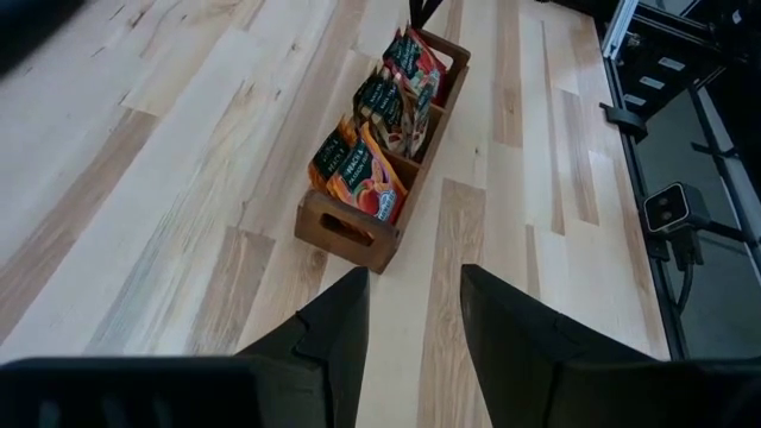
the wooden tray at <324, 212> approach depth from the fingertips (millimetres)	163
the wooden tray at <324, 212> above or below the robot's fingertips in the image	above
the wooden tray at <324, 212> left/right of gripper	left
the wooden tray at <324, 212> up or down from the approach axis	down
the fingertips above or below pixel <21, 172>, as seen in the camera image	below
